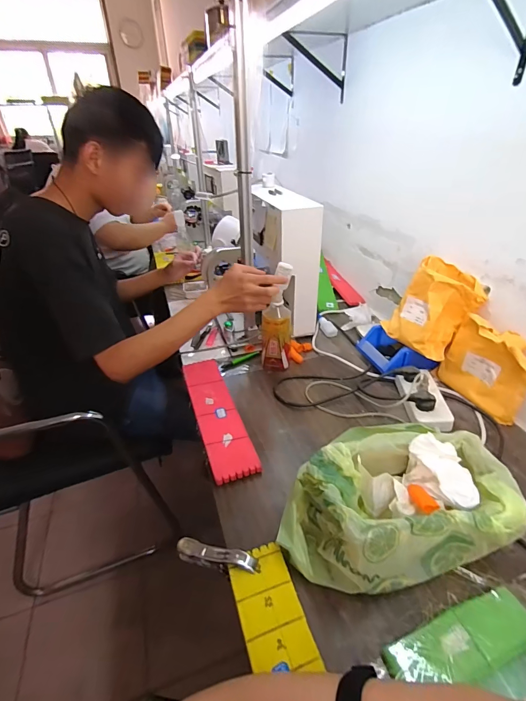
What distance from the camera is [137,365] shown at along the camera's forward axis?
0.714 meters

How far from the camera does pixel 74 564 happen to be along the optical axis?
1.168 m

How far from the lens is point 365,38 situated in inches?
35.19

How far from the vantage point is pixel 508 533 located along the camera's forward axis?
0.423 metres

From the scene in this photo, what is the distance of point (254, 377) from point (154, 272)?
1.639 feet

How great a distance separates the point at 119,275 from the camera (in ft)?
4.844

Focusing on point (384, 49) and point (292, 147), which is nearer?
point (384, 49)

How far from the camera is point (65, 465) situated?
912 mm

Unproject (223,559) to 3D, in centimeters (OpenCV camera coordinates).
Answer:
(-5.3, 28.1, 47.4)

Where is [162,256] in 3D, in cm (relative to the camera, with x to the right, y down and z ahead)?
(-43.4, -40.9, 151.5)

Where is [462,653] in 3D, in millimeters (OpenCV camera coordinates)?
(214, 325, 373)

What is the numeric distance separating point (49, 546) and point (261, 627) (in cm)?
109.0

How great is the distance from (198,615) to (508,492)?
2.710 feet

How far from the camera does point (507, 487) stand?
1.478ft

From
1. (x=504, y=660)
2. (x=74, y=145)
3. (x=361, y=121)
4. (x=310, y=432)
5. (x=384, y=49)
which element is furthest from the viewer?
(x=361, y=121)

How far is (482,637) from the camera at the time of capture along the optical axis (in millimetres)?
387

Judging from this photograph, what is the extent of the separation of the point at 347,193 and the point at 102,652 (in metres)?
1.471

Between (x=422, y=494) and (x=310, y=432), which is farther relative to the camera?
(x=310, y=432)

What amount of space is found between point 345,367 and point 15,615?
1.165 m

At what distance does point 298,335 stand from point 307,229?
0.886 ft

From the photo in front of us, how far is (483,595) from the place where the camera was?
0.427m

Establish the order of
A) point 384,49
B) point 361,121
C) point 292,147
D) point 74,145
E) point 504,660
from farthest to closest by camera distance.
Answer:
point 292,147 → point 361,121 → point 384,49 → point 74,145 → point 504,660

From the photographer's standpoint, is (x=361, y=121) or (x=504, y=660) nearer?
(x=504, y=660)
